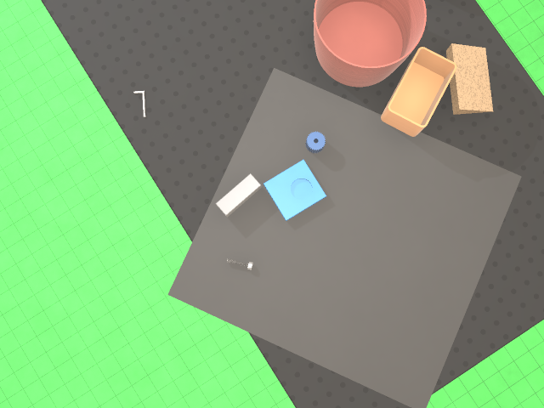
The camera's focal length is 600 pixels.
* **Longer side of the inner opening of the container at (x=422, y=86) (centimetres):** 10 centimeters
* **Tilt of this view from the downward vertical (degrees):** 7 degrees
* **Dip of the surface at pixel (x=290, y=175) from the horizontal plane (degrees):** 1 degree
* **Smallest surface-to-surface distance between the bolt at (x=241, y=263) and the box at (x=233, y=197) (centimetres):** 6 centimeters
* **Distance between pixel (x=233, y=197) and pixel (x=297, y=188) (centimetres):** 9 centimeters
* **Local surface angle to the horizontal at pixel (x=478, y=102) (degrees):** 26 degrees
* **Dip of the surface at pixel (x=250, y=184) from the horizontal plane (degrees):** 0 degrees
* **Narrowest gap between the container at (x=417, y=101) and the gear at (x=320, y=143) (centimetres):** 9 centimeters
